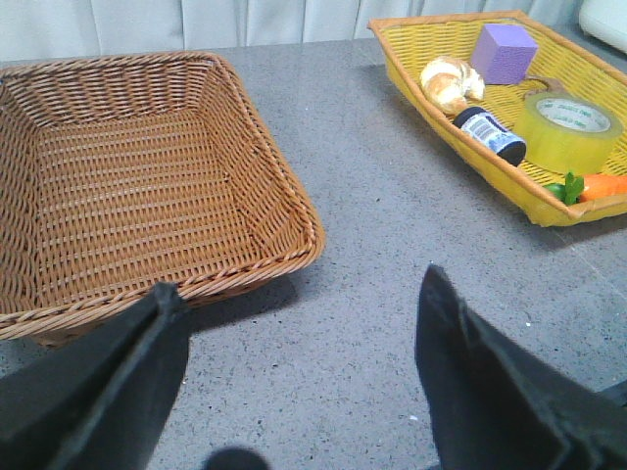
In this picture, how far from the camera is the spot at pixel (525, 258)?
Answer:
Around 0.456 meters.
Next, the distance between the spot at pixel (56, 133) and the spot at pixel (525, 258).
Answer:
Estimated: 0.489 meters.
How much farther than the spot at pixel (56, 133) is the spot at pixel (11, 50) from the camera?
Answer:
The spot at pixel (11, 50) is farther by 0.113 meters.
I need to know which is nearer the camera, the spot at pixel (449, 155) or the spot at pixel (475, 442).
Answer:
the spot at pixel (475, 442)
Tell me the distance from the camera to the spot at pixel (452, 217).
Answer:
Somewhere near 0.489 meters.
